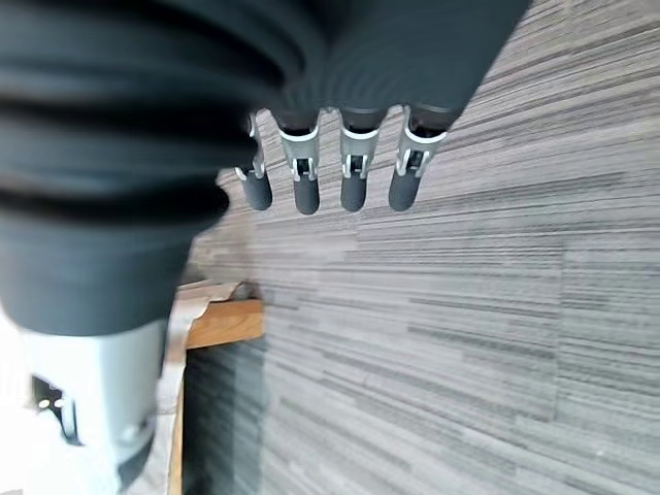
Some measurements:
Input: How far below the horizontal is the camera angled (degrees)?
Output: 48
